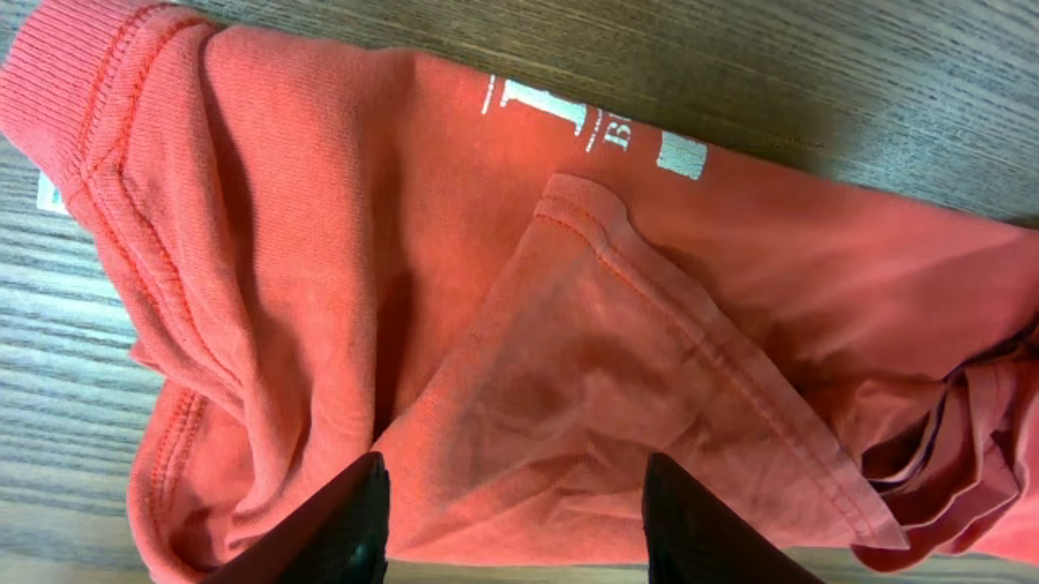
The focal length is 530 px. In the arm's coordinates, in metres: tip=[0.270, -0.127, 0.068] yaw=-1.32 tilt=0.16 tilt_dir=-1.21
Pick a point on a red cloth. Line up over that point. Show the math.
Red cloth: pixel (452, 274)
Where the gripper would land: (487, 334)
Gap right in the image ≈ -0.008 m
Gap up in the image ≈ 0.011 m
Image right, in the arm's axes = (cos(yaw), sin(yaw)) = (cos(-1.32), sin(-1.32)) = (0.248, -0.969)
Image up, in the arm's axes = (-sin(yaw), cos(yaw)) = (0.969, 0.248)
Move = gap right * image right + gap up * image up = -0.008 * (0.248, -0.969) + 0.011 * (0.969, 0.248) = (0.009, 0.010) m
Target = tip + move = (0.270, -0.127) + (0.009, 0.010) = (0.279, -0.117) m
Length of the move = sqrt(0.009^2 + 0.010^2) = 0.013 m
Already lined up (within 0.02 m)? 0.013 < 0.02, so yes
